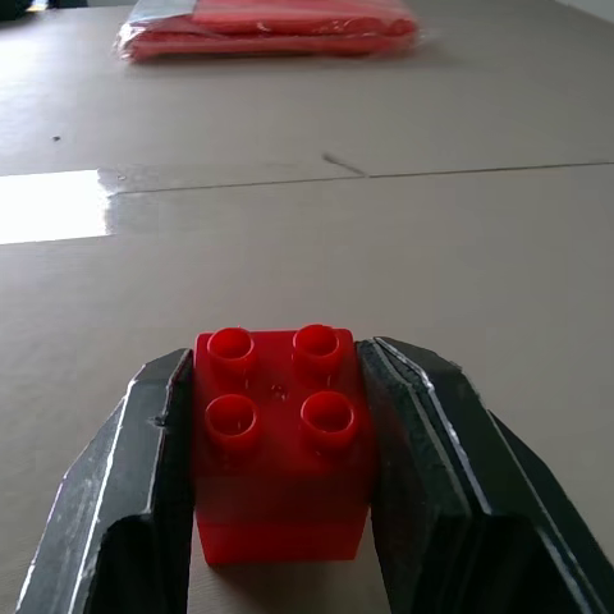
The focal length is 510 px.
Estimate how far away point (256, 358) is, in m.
0.089
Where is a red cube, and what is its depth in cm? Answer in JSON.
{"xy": [278, 441], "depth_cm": 7.8}
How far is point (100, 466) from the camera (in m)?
0.064
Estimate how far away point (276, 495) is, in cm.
8.0
